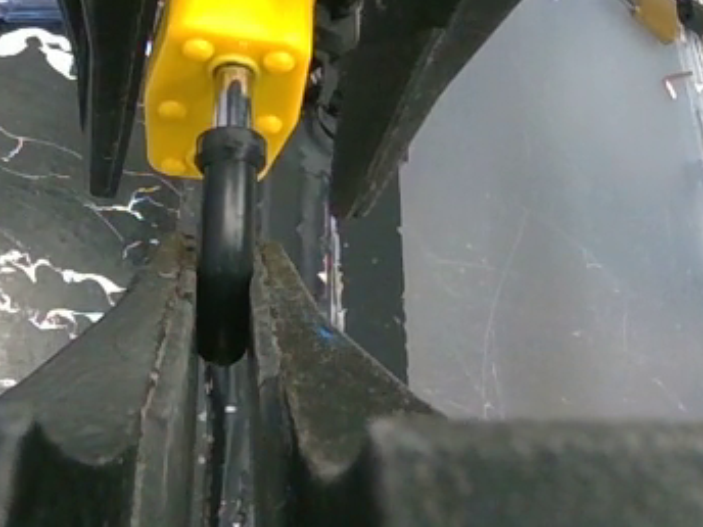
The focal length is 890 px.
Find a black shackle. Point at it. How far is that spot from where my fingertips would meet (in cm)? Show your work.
Where the fingertips would meet: pixel (221, 253), depth ≈ 14.9 cm
Black shackle: pixel (223, 203), depth ≈ 12.5 cm
Forward = object depth - fingertip depth = 12.5 - 14.9 = -2.4 cm
Right of the fingertips ≈ 0.1 cm
Down from the fingertips ≈ -1.0 cm
Straight-line distance = √(forward² + right² + down²) = √((-2.4)² + 0.1² + (-1.0)²) = 2.6 cm
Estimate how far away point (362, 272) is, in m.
0.52
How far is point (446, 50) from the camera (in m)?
0.17
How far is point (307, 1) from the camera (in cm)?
13.9
